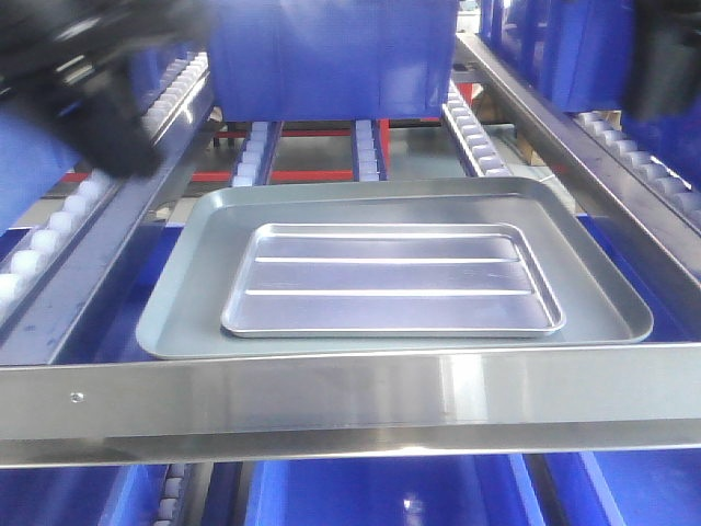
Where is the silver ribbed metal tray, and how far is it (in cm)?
(289, 279), 43.3 cm
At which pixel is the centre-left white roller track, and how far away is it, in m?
(254, 163), 0.678 m
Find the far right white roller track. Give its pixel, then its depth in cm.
(670, 187), 59.0 cm
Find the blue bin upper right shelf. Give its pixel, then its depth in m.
(575, 53), 0.729 m
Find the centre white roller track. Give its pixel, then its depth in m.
(366, 144), 0.736 m
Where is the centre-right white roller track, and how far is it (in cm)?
(478, 156), 68.2 cm
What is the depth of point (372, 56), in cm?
72.6
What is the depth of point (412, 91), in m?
0.751
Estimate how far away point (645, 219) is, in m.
0.475
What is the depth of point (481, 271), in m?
0.438
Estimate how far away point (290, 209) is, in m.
0.547
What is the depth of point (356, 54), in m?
0.727
